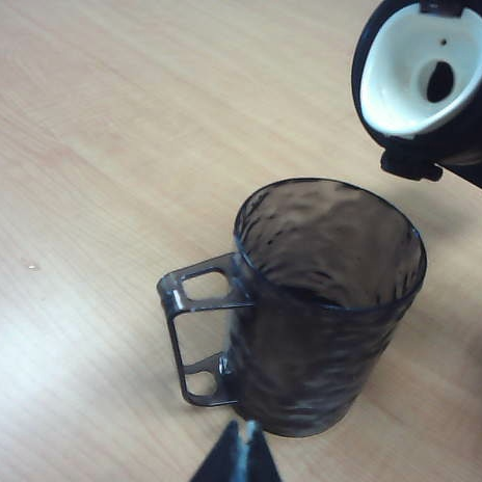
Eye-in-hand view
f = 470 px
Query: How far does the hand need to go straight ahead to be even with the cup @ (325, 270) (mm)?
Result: 142 millimeters
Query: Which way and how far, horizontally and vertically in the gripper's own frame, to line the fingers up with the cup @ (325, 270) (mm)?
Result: right by 28 millimeters, down by 47 millimeters
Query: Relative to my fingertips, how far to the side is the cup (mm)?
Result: right by 28 millimeters
